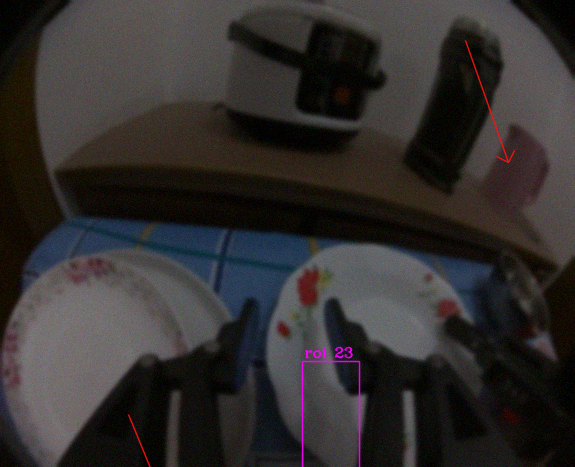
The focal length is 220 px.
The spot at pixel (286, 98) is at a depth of 20.3 centimetres.
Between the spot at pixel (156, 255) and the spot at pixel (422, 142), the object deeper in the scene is the spot at pixel (422, 142).
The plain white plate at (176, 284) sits 14.9 centimetres from the camera.
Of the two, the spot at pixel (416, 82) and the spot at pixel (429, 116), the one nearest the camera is the spot at pixel (429, 116).
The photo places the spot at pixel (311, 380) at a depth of 11.4 centimetres.
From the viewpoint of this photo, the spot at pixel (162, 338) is 11.6 centimetres away.
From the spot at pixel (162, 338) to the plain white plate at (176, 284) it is 4.5 centimetres.
